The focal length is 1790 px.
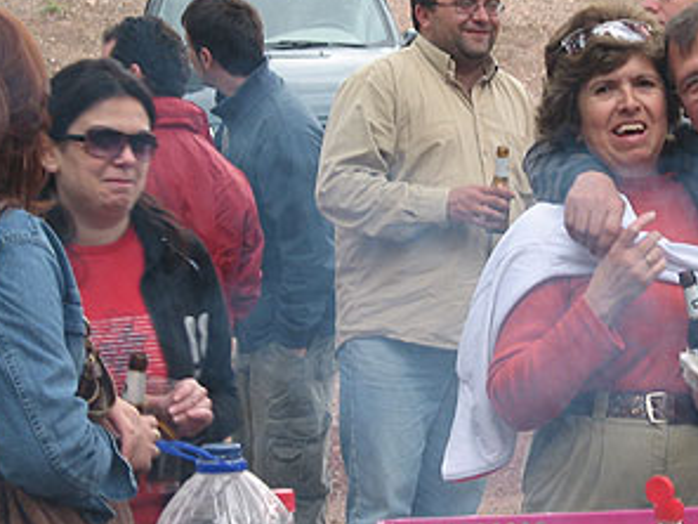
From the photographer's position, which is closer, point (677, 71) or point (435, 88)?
point (677, 71)

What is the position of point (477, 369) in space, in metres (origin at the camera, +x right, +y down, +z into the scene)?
(0.27, 0.23, 3.80)

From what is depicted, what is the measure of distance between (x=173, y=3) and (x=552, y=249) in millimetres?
8033

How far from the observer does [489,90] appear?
18.6 ft

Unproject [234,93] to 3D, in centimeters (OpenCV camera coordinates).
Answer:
(-41, -60, 640)

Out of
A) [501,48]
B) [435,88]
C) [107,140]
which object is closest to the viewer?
[107,140]

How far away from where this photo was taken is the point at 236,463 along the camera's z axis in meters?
3.29

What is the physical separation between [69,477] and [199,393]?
866 mm

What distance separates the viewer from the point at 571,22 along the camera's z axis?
13.5 feet

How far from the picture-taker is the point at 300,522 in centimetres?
618

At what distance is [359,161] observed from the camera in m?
5.53

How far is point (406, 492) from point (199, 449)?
6.51 ft

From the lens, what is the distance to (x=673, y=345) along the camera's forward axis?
12.2 ft

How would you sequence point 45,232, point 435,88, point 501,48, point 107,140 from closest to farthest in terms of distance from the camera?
point 45,232, point 107,140, point 435,88, point 501,48

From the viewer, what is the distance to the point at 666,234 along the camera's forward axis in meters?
3.82

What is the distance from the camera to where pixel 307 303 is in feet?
20.4

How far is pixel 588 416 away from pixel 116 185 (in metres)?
1.25

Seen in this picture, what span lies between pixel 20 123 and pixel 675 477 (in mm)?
1508

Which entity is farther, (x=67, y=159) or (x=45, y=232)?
(x=67, y=159)

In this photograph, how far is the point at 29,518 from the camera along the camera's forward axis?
11.4 ft

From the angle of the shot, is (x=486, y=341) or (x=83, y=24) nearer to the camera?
(x=486, y=341)

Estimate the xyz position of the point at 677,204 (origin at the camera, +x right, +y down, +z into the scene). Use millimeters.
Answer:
(724, -126, 3910)

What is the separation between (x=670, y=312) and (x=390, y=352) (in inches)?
72.4
